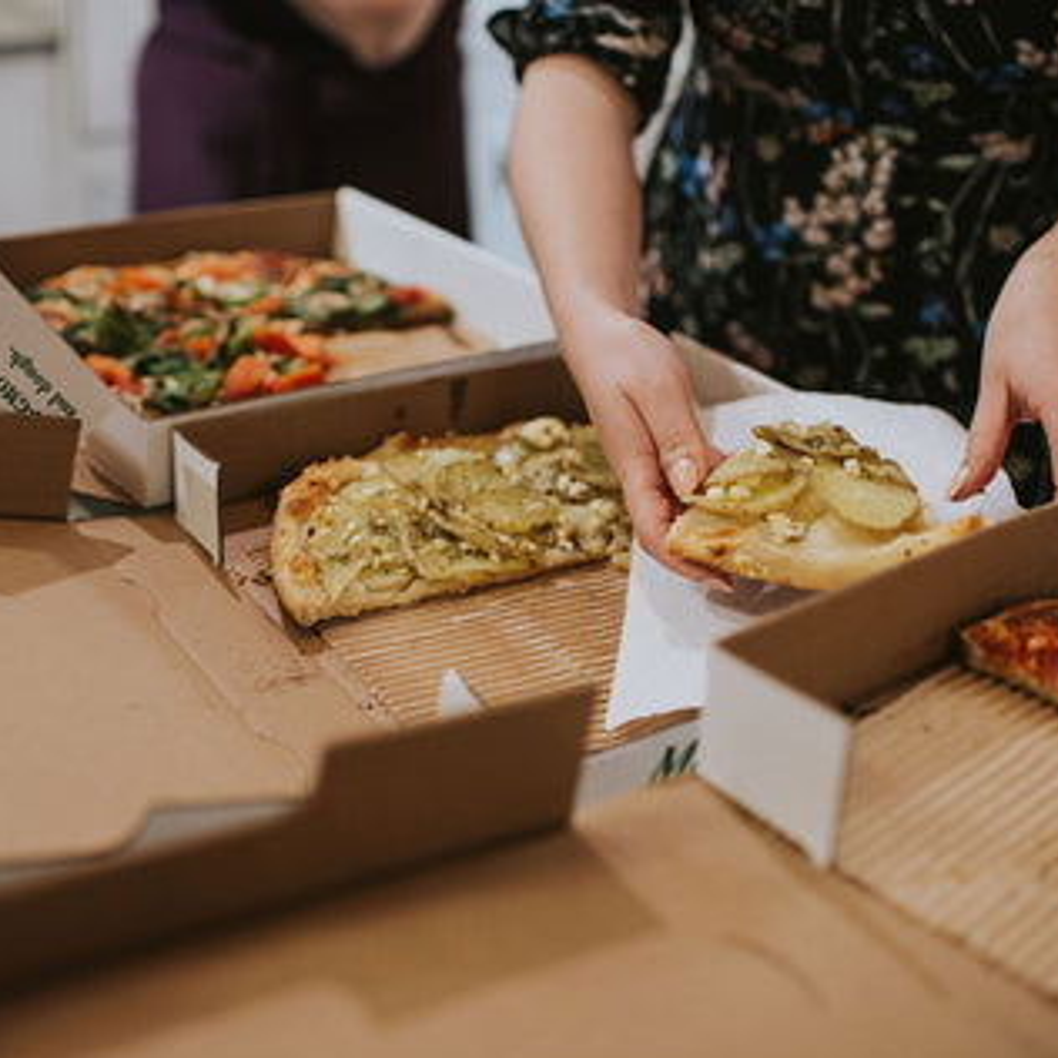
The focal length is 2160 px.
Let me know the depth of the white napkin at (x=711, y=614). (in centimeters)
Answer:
112.4 centimeters
